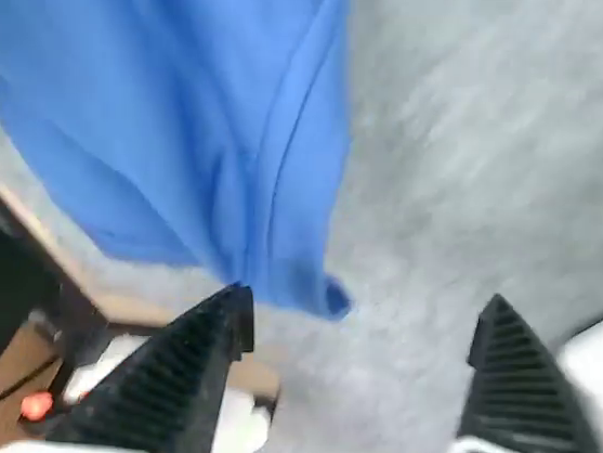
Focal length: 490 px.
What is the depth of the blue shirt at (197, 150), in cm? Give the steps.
True size ≈ 12.5 cm
Edge pixels: (18, 150), (346, 150)
Size in pixels = 346 - 18 = 328 px
Distance = focal length × true size / size in pixels = 490 × 12.5 / 328 = 18.7 cm
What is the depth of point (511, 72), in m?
0.163
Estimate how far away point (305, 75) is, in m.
0.163
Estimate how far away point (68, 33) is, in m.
0.158
